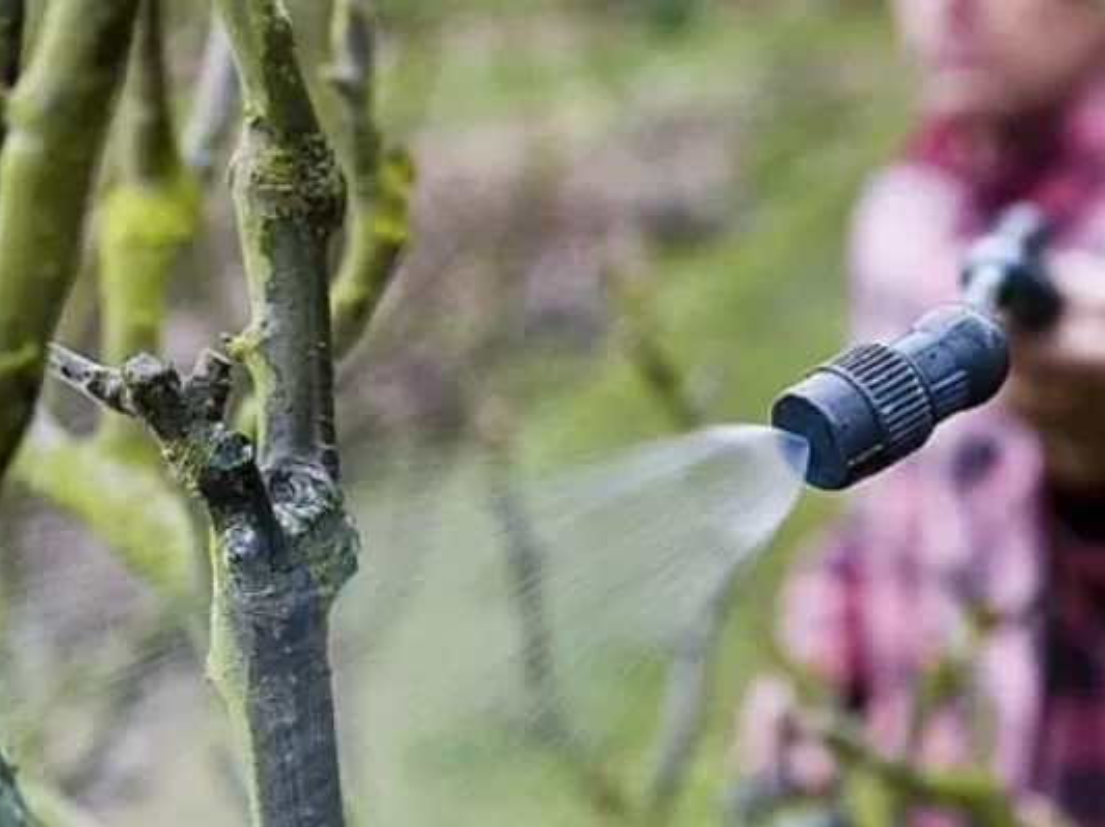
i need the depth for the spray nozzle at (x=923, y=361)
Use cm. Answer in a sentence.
In this image, the depth of the spray nozzle at (x=923, y=361) is roughly 94.2 cm.
